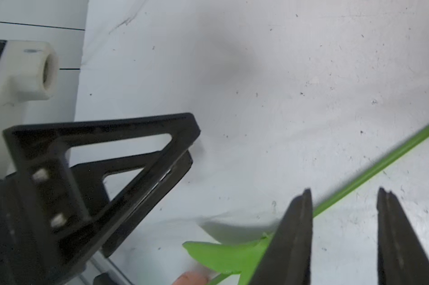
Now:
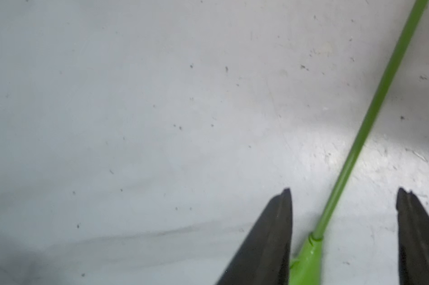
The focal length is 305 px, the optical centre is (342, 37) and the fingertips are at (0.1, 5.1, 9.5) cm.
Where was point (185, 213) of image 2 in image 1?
[225, 202]
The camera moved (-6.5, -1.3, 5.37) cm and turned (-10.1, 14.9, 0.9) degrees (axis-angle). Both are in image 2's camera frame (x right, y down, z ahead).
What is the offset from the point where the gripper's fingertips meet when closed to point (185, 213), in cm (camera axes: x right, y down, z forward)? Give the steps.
Same point in image 1: (225, 202)
Lens distortion: small
With the camera's turn undone = (225, 202) rotated by (10.1, -14.9, -0.9) degrees = (139, 158)
Shift in y = 158 - 213 = -55 px
Pixels from centre = 158 - 37 = 121 px
Depth = (focal length * move down - pixels from centre * move ahead) / shift = (305 * (-1.3) - 121 * 5.37) / (-55) = (-396.5 - 649.77) / (-55) = -1046.27 / (-55) = 19.0 cm
Right of the camera ~ -9.8 cm
Down from the camera ~ 10.2 cm
Offset = (right, down, depth) - fingertips = (-9.8, 10.2, 19.0) - (0.1, 5.1, 9.5) = (-9.9, 5.1, 9.5) cm
Between the fingers? no
